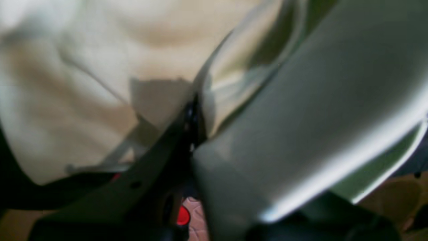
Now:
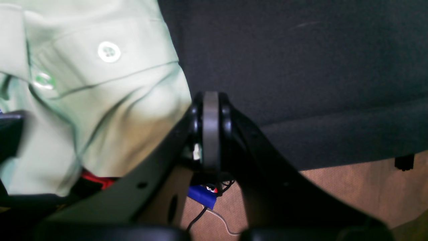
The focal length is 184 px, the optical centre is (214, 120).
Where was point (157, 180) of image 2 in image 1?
on the gripper
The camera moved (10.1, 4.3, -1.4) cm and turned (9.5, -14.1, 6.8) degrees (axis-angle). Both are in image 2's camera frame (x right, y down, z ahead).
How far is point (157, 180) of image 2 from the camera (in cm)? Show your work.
In image 1: it moves with the camera, so can't triangulate
Estimated depth ≈ 5.9 cm
